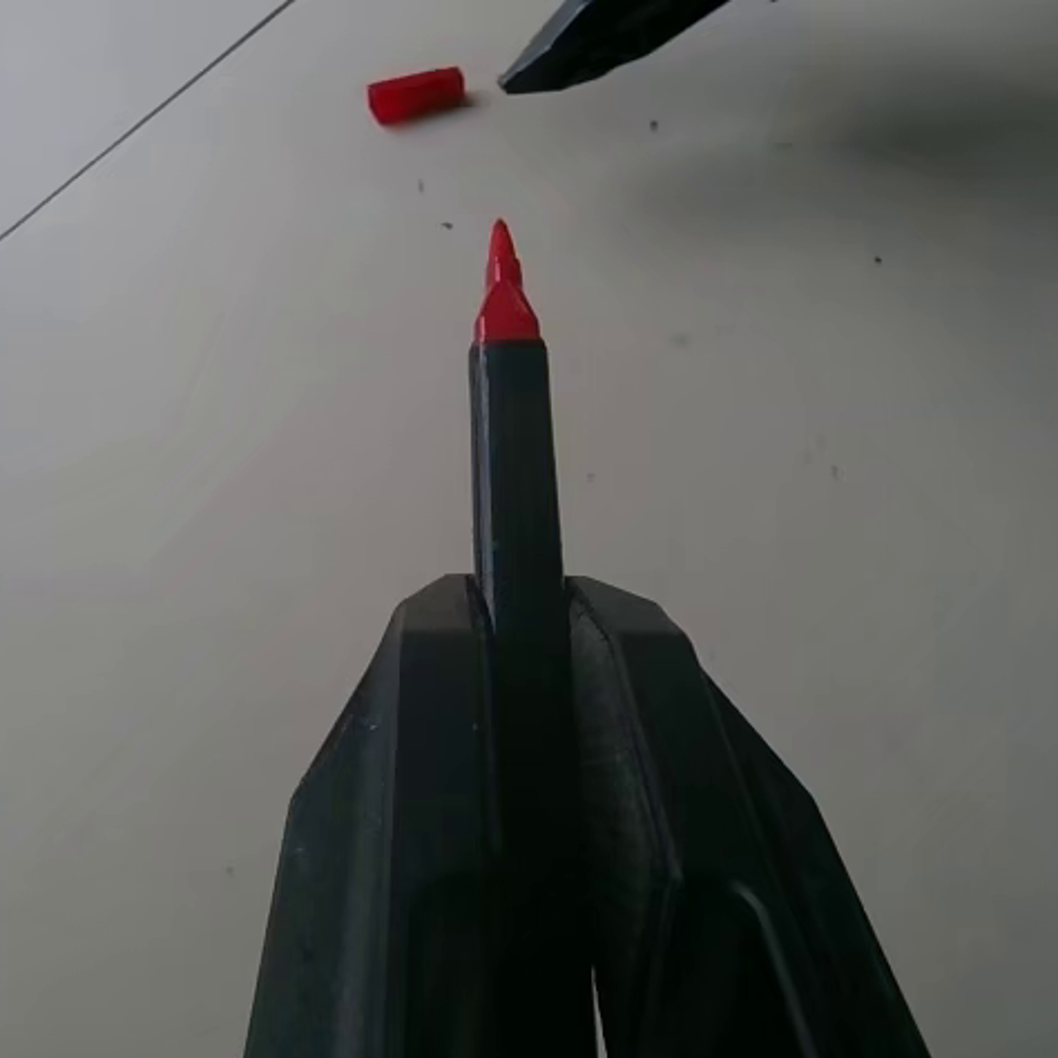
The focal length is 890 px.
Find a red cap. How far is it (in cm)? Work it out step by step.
Location: (407, 99)
Opposite edges: (369, 106), (463, 86)
Span in the image = sqrt((463 - 369)**2 + (106 - 86)**2) = 96 px
True span ~ 3.0 cm
Distance from the camera = focal length * true span / span in the image = 890 * 3.0 / 96 = 27.8 cm
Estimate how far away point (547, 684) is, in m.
0.082
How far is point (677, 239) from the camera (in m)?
0.236
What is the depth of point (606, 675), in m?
0.073
